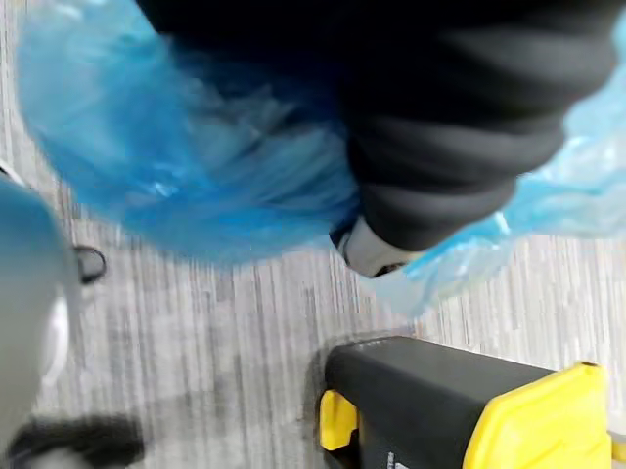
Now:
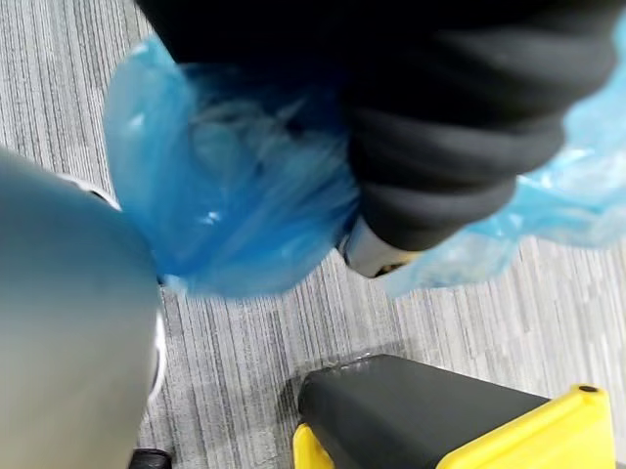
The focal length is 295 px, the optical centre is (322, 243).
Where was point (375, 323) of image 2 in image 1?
[392, 308]
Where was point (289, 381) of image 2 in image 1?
[317, 351]
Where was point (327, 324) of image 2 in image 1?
[352, 305]
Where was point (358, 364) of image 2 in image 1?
[378, 342]
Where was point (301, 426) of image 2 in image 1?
[328, 391]
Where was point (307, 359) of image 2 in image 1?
[334, 334]
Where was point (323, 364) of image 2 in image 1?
[348, 340]
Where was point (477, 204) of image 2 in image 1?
on the gripper
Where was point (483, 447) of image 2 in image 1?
[517, 395]
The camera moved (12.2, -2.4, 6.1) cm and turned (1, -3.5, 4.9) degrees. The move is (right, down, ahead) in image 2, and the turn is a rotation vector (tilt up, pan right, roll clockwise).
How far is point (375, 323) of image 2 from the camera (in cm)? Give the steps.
In image 1: (392, 308)
Lens distortion: small
Without the rotation = (392, 308) rotated by (-1, 3.5, -4.9) degrees = (417, 307)
Shift in x = 417 - 375 = 42 px
Pixels from centre = 417 - 322 = 95 px
Depth = (focal length * move right - pixels from centre * move ahead) / shift = (295 * 12.2 - 95 * 6.1) / 42 = (3599 - 579.5) / 42 = 3019.5 / 42 = 71.9 cm
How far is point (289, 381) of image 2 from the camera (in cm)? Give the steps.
In image 1: (317, 351)
Lens distortion: small
Without the rotation = (317, 351) rotated by (-1, 3.5, -4.9) degrees = (345, 356)
Shift in x = 345 - 289 = 56 px
Pixels from centre = 345 - 322 = 23 px
Depth = (focal length * move right - pixels from centre * move ahead) / shift = (295 * 12.2 - 23 * 6.1) / 56 = (3599 - 140.3) / 56 = 3458.7 / 56 = 61.8 cm
